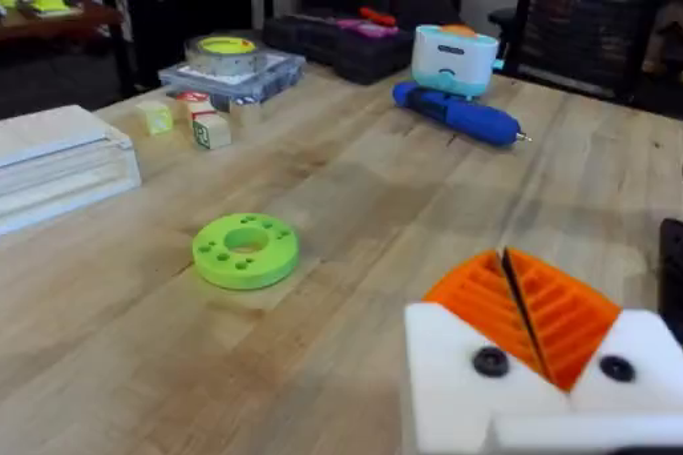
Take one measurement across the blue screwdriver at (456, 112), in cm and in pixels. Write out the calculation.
Actual size ≈ 21.3 cm
Edge pixels: (394, 90), (529, 139)
Size in the image = √((529 − 394)² + (139 − 90)²) = 144 px
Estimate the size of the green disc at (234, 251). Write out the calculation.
Actual size ≈ 8.6 cm
Edge pixels: (193, 251), (298, 251)
Size in the image = 298 − 193 = 105 px
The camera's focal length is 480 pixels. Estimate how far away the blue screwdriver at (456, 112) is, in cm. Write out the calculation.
Depth = focal length × actual size / size in the image = 480 × 21.3 / 144 = 71.0 cm
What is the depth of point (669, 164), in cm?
68.9
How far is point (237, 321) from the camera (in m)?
0.371
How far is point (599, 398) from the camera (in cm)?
10.5
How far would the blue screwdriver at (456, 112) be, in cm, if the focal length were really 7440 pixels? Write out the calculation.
Depth = focal length × actual size / size in the image = 7440 × 21.3 / 144 = 1100.5 cm
